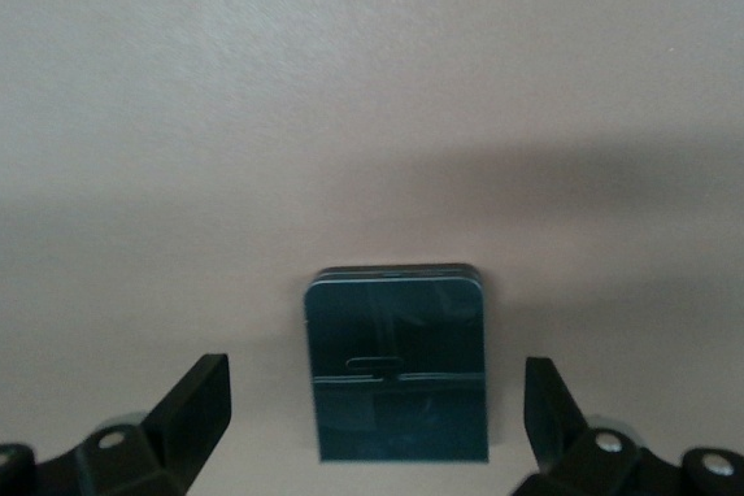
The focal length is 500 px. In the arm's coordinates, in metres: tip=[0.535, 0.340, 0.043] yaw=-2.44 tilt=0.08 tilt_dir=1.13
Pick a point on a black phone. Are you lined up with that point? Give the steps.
Black phone: at (395, 366)
Spot straight below the gripper: (392, 326)
Offset right in the picture ≈ 0.001 m
Offset up in the picture ≈ -0.017 m
Picture right, in the arm's axes = (cos(yaw), sin(yaw)) = (cos(-2.44), sin(-2.44)) = (-0.764, -0.645)
Picture up, in the arm's axes = (-sin(yaw), cos(yaw)) = (0.645, -0.764)
Move = offset right × picture right + offset up × picture up = 0.001 × (-0.764, -0.645) + (-0.017) × (0.645, -0.764) = (-0.012, 0.012) m
Goal = tip + move = (0.535, 0.340) + (-0.012, 0.012) = (0.523, 0.352) m
Distance to move = √((-0.012)² + 0.012²) = 0.017 m
Lined up (within 0.02 m)? 0.017 < 0.02, so yes
